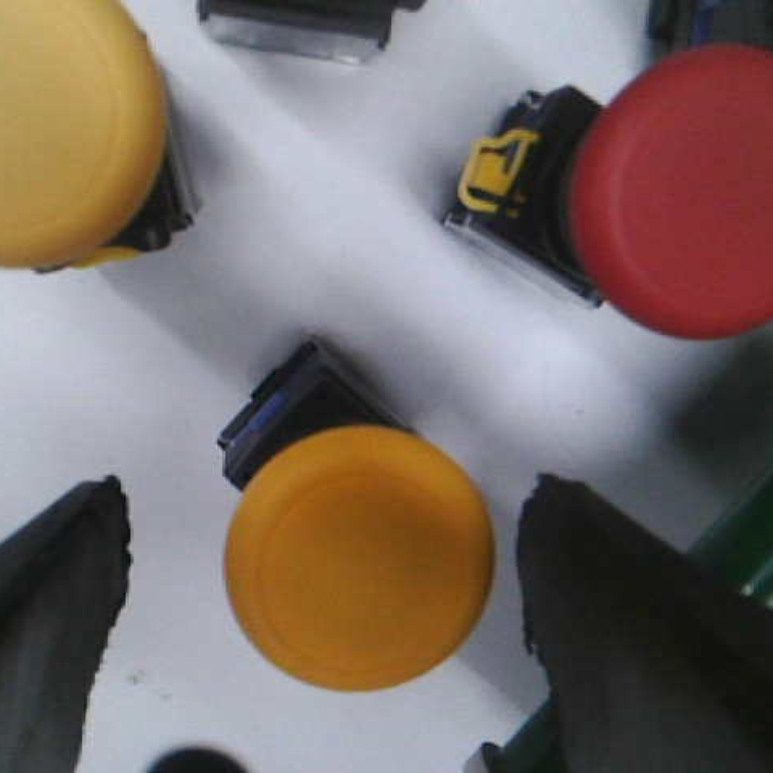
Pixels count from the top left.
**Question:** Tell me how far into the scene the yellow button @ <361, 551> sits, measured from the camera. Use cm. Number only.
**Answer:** 10.8

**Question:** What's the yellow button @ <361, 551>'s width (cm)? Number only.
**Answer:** 3.7

